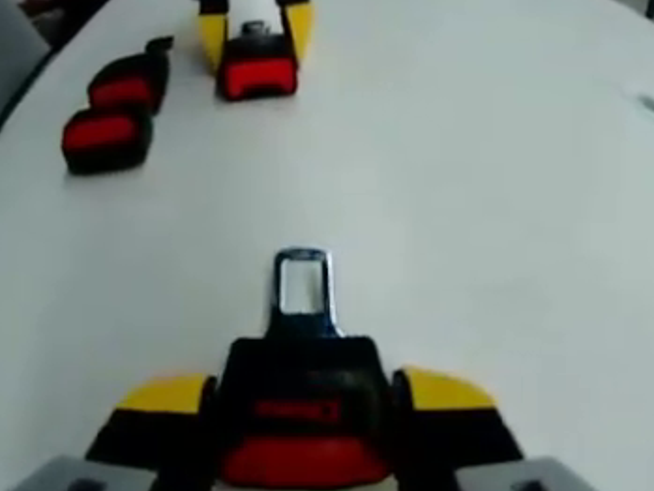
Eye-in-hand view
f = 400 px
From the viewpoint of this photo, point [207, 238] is 17 cm away.
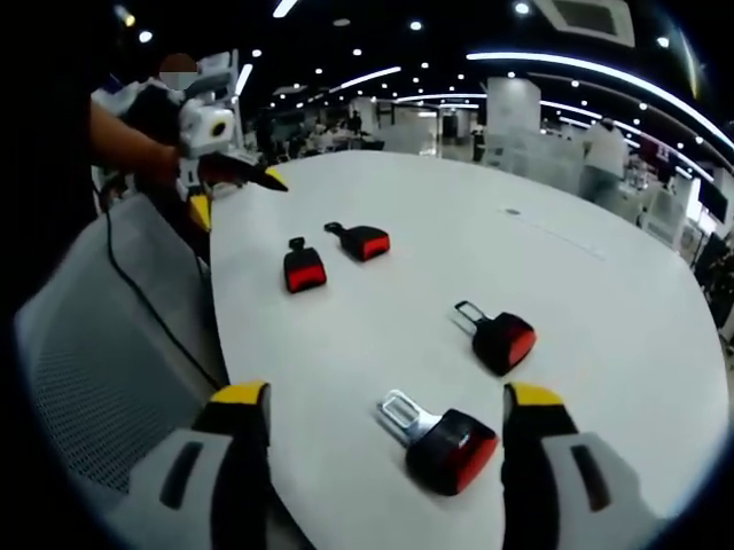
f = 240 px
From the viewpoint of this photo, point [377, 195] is 61 cm away.
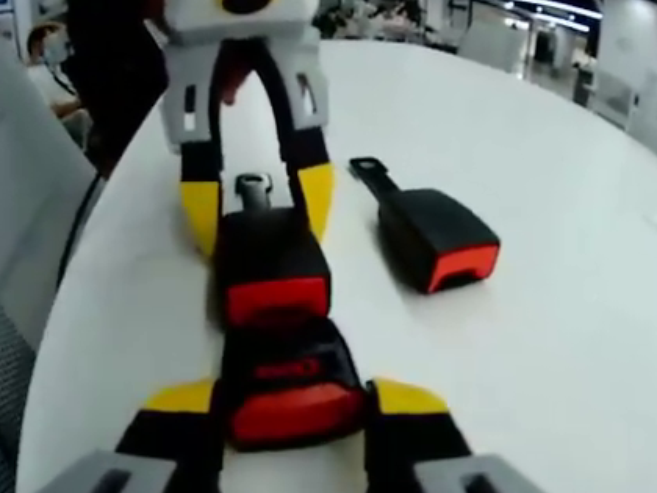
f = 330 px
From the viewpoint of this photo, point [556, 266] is 20 cm away.
